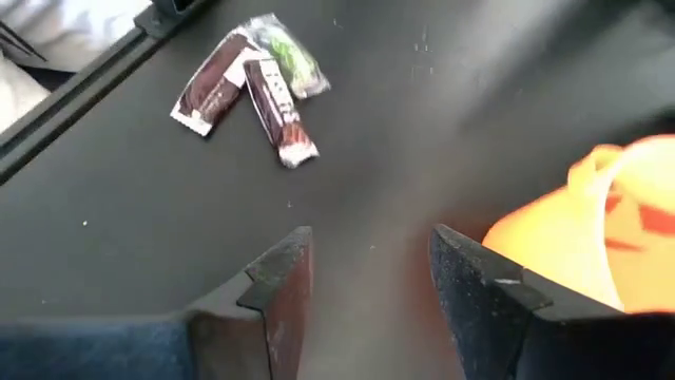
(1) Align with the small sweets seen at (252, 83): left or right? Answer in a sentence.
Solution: I'm going with left.
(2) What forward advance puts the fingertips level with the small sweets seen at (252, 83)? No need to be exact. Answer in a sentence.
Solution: I'd say 163 mm.
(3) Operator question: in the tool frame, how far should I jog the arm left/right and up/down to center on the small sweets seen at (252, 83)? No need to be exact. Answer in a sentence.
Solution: Shift 72 mm left and 39 mm up.
